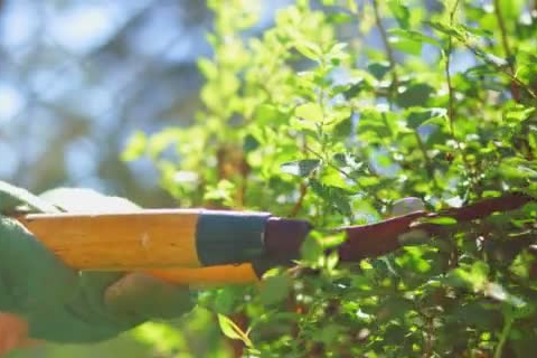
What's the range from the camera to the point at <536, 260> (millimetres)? I'd say 1042 millimeters.
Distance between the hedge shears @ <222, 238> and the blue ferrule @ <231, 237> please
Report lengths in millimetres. That's roughly 6 millimeters.
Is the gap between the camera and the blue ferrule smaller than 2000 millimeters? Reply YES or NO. YES
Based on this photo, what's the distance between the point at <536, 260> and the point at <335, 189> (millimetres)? Approximately 156 millimeters.
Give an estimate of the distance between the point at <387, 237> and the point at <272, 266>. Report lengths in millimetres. Straight line: 80 millimeters.
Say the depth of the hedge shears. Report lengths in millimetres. Somewhere near 939 millimeters.
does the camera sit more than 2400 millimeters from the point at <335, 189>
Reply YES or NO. NO
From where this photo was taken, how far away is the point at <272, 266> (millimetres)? Depth: 951 millimeters.
